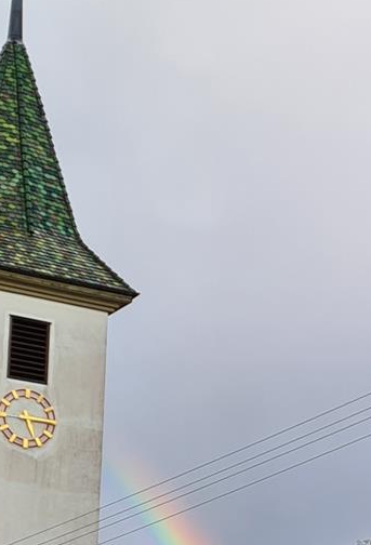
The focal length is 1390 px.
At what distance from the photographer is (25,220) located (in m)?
32.5

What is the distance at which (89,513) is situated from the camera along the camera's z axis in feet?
98.6

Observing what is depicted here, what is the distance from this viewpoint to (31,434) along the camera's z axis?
30.3 meters

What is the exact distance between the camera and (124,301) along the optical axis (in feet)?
106

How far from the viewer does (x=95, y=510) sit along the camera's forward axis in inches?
1189

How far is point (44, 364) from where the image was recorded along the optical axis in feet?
103

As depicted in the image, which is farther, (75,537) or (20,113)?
(20,113)

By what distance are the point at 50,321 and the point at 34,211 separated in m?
2.87

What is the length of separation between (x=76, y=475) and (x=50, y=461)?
0.66m

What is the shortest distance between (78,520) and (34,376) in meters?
3.41

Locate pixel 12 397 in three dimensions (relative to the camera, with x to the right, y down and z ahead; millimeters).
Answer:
(-3763, 2716, 30400)

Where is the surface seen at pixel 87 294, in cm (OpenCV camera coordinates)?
(-226, 51, 3196)

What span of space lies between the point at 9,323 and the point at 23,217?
2.90 meters

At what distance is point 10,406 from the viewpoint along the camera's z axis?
30.3 meters

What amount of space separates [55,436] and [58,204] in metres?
6.07

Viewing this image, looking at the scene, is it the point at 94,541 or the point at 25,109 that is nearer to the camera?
the point at 94,541

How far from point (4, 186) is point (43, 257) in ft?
7.40

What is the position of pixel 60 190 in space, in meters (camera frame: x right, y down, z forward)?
(-3.07, -2.00, 34.07)

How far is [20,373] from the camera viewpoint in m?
30.9

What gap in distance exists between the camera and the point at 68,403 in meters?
31.3
